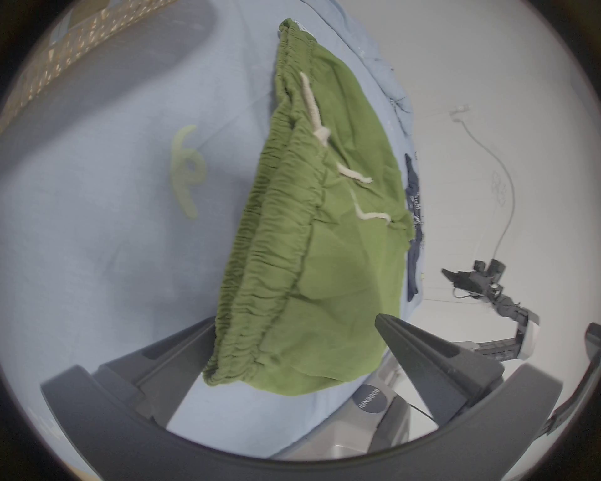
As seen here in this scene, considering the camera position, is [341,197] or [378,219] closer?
[341,197]

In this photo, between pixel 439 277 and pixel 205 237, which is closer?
pixel 205 237

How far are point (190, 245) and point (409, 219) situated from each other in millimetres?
403

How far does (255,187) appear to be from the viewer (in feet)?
0.289

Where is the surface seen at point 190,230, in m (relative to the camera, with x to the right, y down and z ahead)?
(-0.059, -0.005, 0.076)

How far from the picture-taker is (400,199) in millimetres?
320

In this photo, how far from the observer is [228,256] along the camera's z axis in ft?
0.300

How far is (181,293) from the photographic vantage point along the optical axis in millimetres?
71

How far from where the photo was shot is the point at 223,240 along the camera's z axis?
0.089 metres

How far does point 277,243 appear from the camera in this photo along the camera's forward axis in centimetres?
7.7

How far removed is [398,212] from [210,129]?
0.300 metres

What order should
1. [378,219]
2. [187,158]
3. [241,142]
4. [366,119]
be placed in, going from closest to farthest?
[187,158] → [241,142] → [366,119] → [378,219]

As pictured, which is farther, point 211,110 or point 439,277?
point 439,277

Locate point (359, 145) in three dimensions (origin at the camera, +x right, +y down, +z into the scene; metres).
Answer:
(0.074, -0.118, 0.177)

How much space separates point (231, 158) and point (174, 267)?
0.238 ft

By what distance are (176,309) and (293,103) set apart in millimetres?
142

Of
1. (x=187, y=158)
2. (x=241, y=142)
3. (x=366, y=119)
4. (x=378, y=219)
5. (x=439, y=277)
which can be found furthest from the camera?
(x=439, y=277)

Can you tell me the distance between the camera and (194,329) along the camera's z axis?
0.064 m

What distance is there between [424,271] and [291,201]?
3.662 ft

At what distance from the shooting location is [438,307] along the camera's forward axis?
0.739 m

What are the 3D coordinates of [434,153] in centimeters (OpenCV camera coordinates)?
(95.1, -61.6, 85.8)

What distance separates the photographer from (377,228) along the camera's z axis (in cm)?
22.9

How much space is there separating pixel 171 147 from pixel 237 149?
0.042 meters
